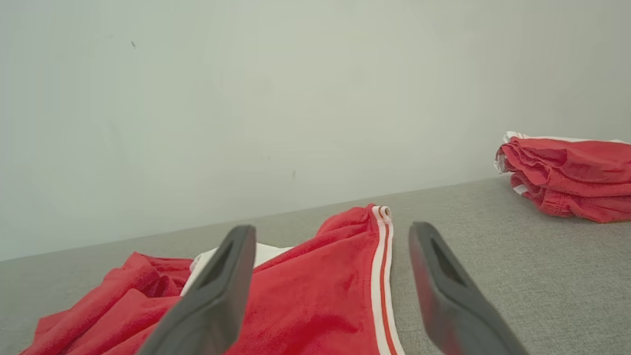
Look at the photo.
Tell me the distance from the camera to pixel column 233, row 19. Answer in a sentence.
From the viewpoint of this photo, pixel column 233, row 19 is 0.592 meters away.

Tell me how far into the scene pixel column 105, row 176 sits, measured from the camera. Answer in a sentence.
Pixel column 105, row 176 appears at a camera distance of 0.692 meters.

How far away does pixel column 559, row 315 sit from the point where this was shot? Answer in a sentence.
The camera sees pixel column 559, row 315 at a depth of 0.230 meters.

How far from the camera would you say pixel column 574, row 314 is? Answer in a sentence.
In camera coordinates, pixel column 574, row 314 has a depth of 0.227 meters.

What's the depth to pixel column 1, row 197? Answer in a sentence.
Pixel column 1, row 197 has a depth from the camera of 0.729 meters.

Is pixel column 224, row 159 further away from the camera than pixel column 462, row 248? Yes or no?
Yes.

